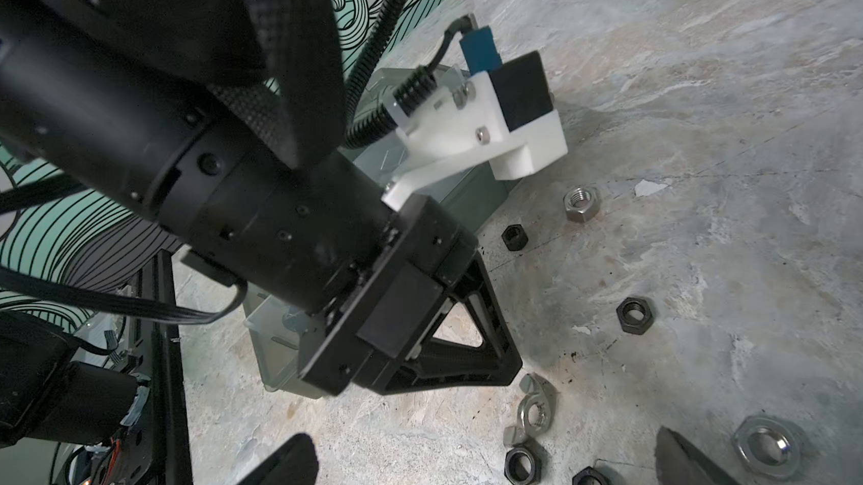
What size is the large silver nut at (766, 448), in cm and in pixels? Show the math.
Real span ~ 2.4 cm
Edge pixels: (758, 473), (777, 418)
Span in pixels = sqrt((777 - 758)**2 + (473 - 418)**2) = 58 px
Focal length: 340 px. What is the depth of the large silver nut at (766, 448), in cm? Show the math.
Distance = focal length * real span / span in pixels = 340 * 2.4 / 58 = 14.1 cm
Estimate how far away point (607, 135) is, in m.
0.294
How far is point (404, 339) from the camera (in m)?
0.108
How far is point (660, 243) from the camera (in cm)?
22.4
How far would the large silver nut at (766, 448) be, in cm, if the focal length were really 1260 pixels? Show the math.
Distance = focal length * real span / span in pixels = 1260 * 2.4 / 58 = 52.1 cm
